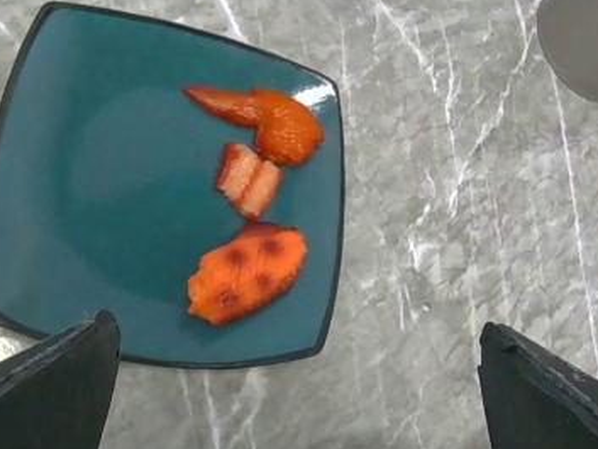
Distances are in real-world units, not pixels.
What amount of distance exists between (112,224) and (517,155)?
0.29 m

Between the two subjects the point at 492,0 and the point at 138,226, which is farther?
the point at 492,0

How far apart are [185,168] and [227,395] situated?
0.12m

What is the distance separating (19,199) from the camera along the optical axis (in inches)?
12.73

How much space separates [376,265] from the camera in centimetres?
41.1

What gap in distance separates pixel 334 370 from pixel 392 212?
0.11 metres

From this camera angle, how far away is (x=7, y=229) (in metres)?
0.32

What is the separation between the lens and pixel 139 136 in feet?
1.19

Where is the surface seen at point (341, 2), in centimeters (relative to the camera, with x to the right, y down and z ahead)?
(2.9, -14.9, 45.3)

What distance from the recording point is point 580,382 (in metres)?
0.10

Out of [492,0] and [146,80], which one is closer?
[146,80]

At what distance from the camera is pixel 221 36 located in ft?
1.28

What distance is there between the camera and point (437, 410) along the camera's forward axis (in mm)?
401

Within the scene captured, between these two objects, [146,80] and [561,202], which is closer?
[146,80]

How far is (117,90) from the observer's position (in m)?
0.36

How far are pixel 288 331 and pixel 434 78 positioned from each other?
0.22 metres

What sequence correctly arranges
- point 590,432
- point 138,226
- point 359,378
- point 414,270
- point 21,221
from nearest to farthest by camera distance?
point 590,432 < point 21,221 < point 138,226 < point 359,378 < point 414,270

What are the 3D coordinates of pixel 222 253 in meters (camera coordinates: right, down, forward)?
(-0.039, 0.015, 0.347)

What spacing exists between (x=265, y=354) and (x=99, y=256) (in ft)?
0.32

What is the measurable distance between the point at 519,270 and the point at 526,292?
0.02 meters

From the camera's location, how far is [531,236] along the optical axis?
0.46 meters

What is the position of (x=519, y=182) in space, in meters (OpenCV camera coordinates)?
(0.158, -0.030, 0.472)

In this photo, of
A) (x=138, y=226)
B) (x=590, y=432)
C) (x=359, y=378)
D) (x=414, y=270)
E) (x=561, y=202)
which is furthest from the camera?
(x=561, y=202)
